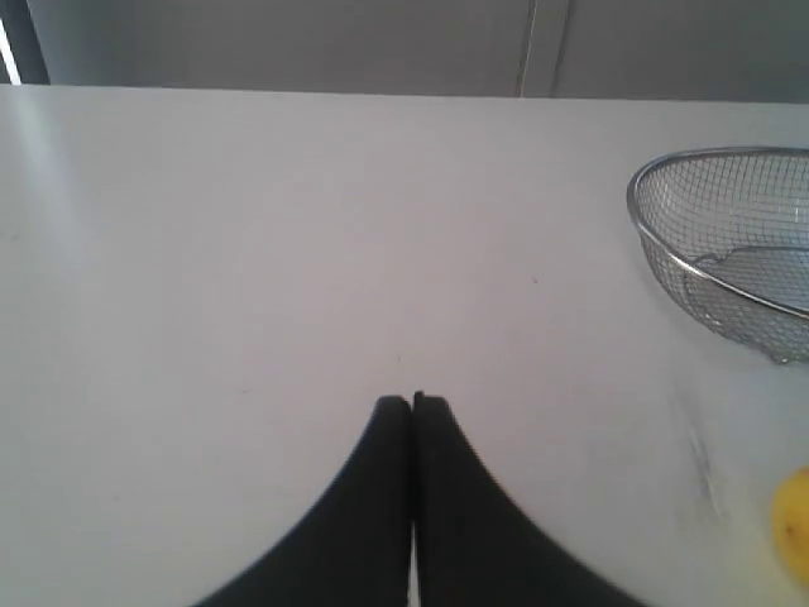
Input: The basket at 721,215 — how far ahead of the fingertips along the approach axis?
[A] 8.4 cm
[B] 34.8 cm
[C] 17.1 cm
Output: B
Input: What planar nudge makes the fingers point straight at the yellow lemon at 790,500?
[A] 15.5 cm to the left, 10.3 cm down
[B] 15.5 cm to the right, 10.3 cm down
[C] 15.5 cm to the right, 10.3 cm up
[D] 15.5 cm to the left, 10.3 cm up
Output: B
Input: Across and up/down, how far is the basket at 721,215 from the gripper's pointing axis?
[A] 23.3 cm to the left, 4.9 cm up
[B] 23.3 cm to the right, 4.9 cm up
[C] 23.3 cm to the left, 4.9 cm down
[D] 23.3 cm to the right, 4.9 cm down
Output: D
